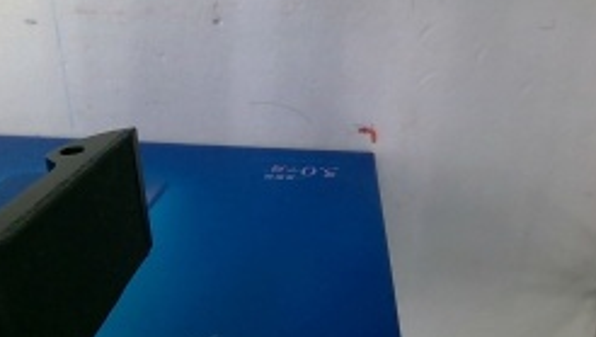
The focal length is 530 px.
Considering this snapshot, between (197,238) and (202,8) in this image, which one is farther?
(202,8)

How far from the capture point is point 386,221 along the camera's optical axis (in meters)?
0.287

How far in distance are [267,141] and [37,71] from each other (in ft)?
0.385

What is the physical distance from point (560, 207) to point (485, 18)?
0.114 metres

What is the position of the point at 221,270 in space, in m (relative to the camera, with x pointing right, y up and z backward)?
(-0.024, -0.033, -0.176)

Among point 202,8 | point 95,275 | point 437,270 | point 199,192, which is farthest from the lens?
point 437,270

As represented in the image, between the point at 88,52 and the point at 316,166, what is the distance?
0.405 feet

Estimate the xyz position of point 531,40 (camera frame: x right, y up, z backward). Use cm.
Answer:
(11.4, 6.2, -24.3)

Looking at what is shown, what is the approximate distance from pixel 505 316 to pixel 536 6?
0.180 metres

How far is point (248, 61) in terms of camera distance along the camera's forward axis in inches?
10.15

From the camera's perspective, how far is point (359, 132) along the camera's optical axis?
0.268m

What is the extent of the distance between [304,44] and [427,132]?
0.252 ft

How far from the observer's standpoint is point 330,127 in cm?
26.8

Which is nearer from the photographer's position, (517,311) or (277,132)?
(277,132)

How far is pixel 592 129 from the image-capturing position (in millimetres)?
258

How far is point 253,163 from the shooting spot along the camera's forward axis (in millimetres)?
255

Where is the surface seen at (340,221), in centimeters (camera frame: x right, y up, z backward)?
(1.7, -2.1, -20.6)

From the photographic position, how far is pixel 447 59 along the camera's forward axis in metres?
0.250

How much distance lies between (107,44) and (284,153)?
100mm

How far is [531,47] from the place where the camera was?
0.800 ft

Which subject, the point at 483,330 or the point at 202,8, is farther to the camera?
the point at 483,330

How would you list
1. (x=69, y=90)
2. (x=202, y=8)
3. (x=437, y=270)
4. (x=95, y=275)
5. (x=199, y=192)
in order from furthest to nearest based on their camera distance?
1. (x=437, y=270)
2. (x=69, y=90)
3. (x=202, y=8)
4. (x=199, y=192)
5. (x=95, y=275)

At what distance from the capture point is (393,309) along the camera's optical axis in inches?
6.29
